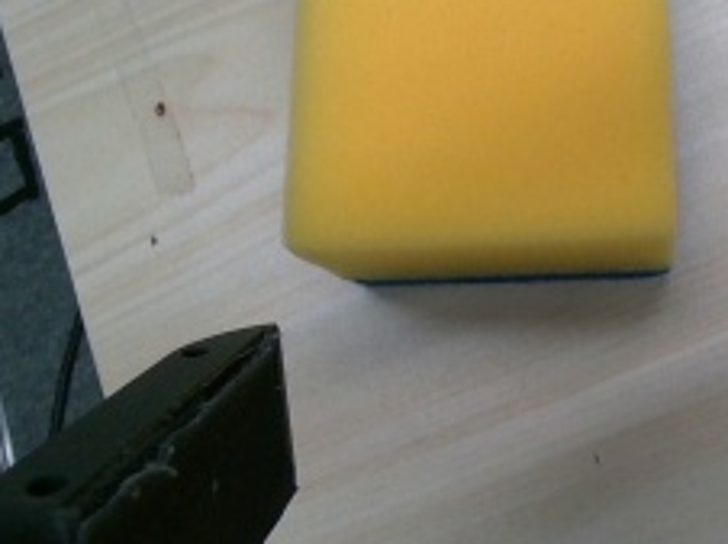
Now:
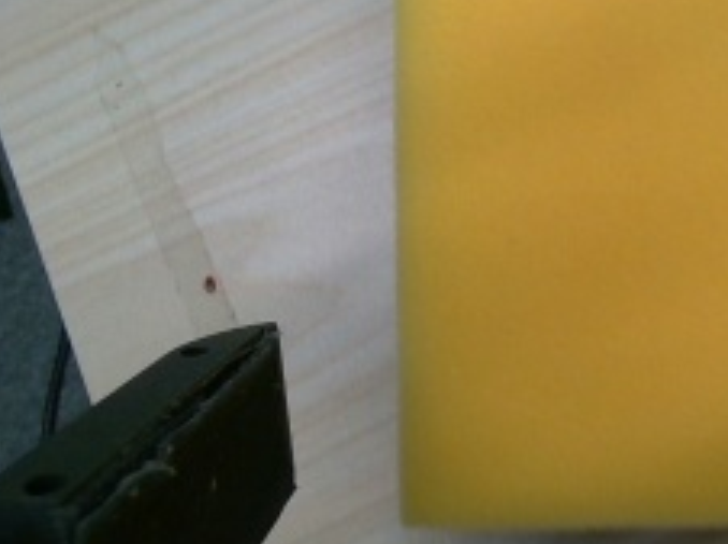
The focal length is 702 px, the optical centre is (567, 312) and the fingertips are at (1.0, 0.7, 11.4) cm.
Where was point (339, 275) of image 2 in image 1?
[269, 95]
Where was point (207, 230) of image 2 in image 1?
[160, 65]
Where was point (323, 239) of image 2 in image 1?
[258, 70]
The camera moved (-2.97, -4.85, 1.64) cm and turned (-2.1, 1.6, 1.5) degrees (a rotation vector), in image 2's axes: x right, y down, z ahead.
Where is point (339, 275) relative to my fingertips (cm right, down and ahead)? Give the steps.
In image 1: (269, 95)
Lens distortion: small
Corrected for the turn = (269, 95) rotated by (2.1, -1.6, -1.5) degrees = (236, 72)
Shift in y = 72 - 275 = -203 px
Pixels from centre = 72 - 312 = -240 px
Depth = (focal length · move down - pixels from centre · move ahead) / shift = (702 · (-4.85) - (-240) · 1.64) / (-203) = (-3404.7 - (-393.6)) / (-203) = -3011.1 / (-203) = 14.8 cm
Right of the camera = (x - centre x) · depth / focal length = (339 - 567) · 14.8 / 702 = -4.8 cm
Down from the camera = (y - centre y) · depth / focal length = (275 - 312) · 14.8 / 702 = -0.8 cm
From the fingertips = (right, down, depth) - fingertips = (-4.8, -0.8, 14.8) - (1.0, 0.7, 11.4) = (-5.8, -1.5, 3.4) cm
Is that point where the fingertips would close? no
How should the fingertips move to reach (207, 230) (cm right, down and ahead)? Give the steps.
In image 1: (160, 65)
Lens distortion: small
Corrected for the turn = (160, 65) rotated by (2.1, -1.6, -1.5) degrees = (121, 43)
Shift in y = 43 - 230 = -187 px
Pixels from centre = 43 - 312 = -269 px
Depth = (focal length · move down - pixels from centre · move ahead) / shift = (702 · (-4.85) - (-269) · 1.64) / (-187) = (-3404.7 - (-441.16)) / (-187) = -2963.54 / (-187) = 15.8 cm
Right of the camera = (x - centre x) · depth / focal length = (207 - 567) · 15.8 / 702 = -8.1 cm
Down from the camera = (y - centre y) · depth / focal length = (230 - 312) · 15.8 / 702 = -1.8 cm
From the fingertips = (right, down, depth) - fingertips = (-8.1, -1.8, 15.8) - (1.0, 0.7, 11.4) = (-9.1, -2.5, 4.4) cm
Is that point where the fingertips would close? no
